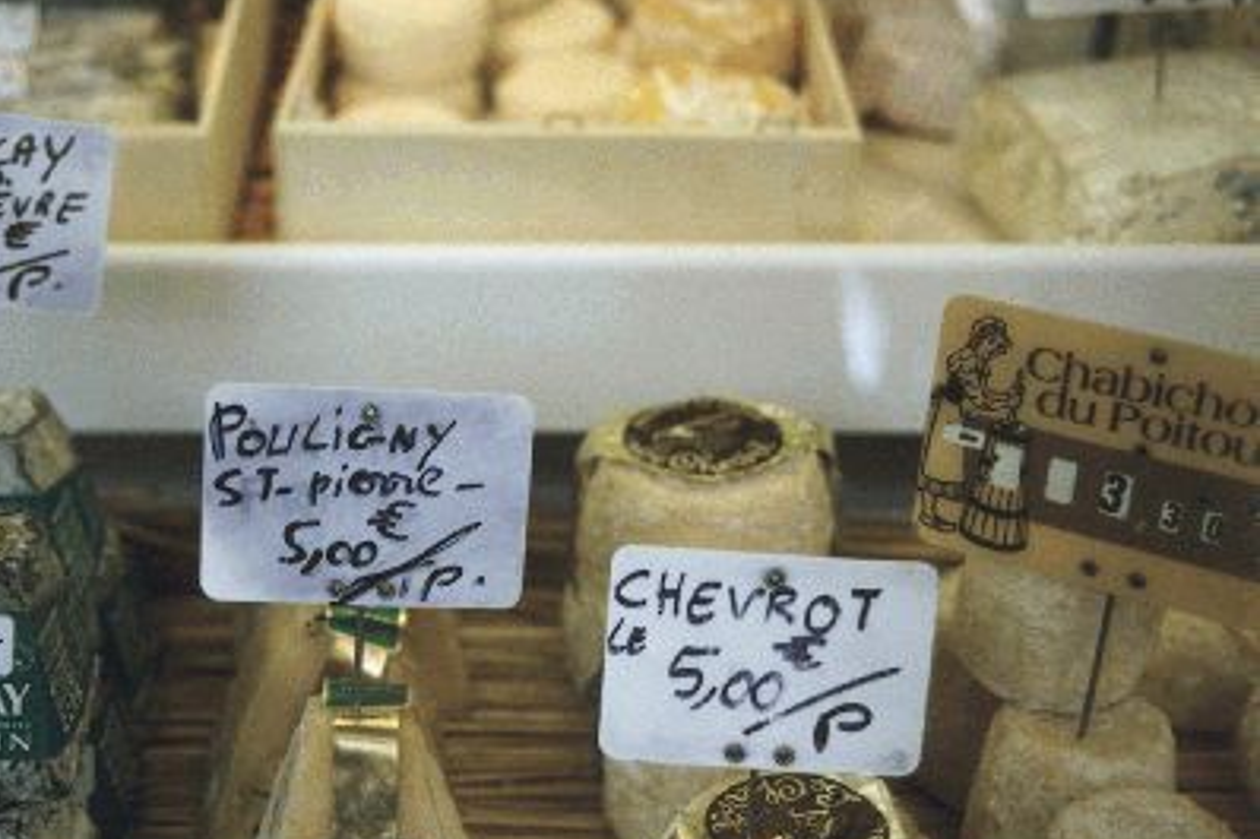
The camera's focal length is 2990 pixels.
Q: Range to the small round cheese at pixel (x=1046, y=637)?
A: About 86.5 centimetres from the camera.
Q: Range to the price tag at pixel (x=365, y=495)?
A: About 79.9 centimetres from the camera.
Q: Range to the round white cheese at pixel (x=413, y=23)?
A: About 108.0 centimetres from the camera.
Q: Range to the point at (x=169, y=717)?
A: About 98.0 centimetres from the camera.
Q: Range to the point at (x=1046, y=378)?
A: About 83.4 centimetres from the camera.
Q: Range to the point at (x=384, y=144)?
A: About 99.4 centimetres from the camera.
